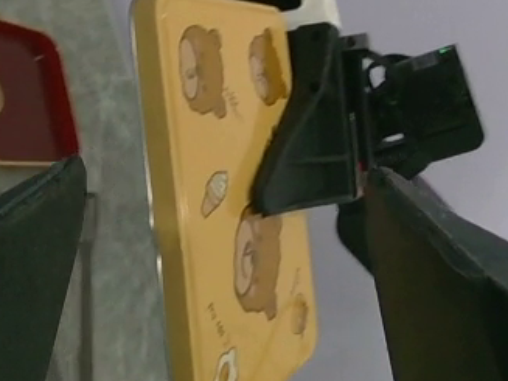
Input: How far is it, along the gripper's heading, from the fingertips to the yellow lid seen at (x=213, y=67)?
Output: 10.1 centimeters
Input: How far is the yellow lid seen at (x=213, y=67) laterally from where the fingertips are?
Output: 1.0 centimeters to the left
